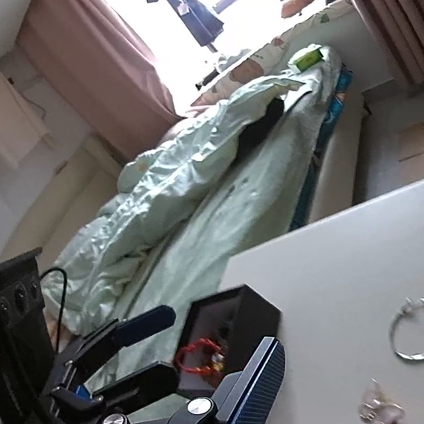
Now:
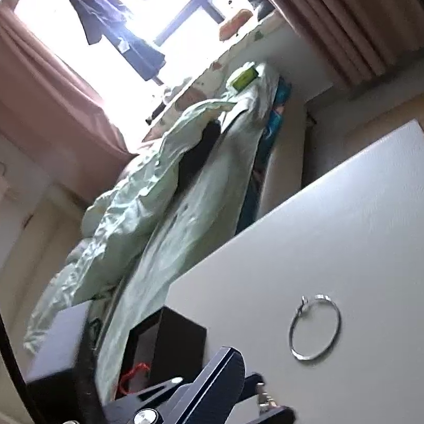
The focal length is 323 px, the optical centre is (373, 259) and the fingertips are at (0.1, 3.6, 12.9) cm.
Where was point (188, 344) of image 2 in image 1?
[262, 326]
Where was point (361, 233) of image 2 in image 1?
out of view
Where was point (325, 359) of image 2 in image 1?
out of view
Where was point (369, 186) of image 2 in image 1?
out of view
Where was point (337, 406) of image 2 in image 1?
out of view
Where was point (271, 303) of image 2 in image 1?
[364, 298]
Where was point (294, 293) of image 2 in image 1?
[394, 292]
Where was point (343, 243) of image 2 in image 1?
out of view
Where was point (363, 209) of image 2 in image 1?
out of view
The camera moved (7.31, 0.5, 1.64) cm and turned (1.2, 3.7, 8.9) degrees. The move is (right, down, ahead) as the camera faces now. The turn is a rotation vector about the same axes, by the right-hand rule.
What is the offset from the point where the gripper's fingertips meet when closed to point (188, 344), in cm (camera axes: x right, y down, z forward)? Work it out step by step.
In image 1: (262, 326)
Lens distortion: too large to triangulate
Depth by eye ≈ 28.5 cm
Right of the camera ≈ -19.1 cm
Down from the camera ≈ 8.8 cm
From the fingertips = (right, down, depth) − fingertips = (-19.1, 8.8, 28.5) − (0.1, 3.6, 12.9) = (-19.2, 5.2, 15.6) cm
Between the fingers? no
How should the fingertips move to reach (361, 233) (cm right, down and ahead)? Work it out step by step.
In image 1: out of view, so can't triangulate
Depth by eye ≈ 25.8 cm
Right of the camera = (x − centre x) × depth ÷ focal length = (361 − 373) × 25.8 ÷ 323 = -1.0 cm
Down from the camera = (y − centre y) × depth ÷ focal length = (233 − 259) × 25.8 ÷ 323 = -2.1 cm
From the fingertips = (right, down, depth) − fingertips = (-1.0, -2.1, 25.8) − (0.1, 3.6, 12.9) = (-1.1, -5.7, 12.9) cm
Between the fingers? no
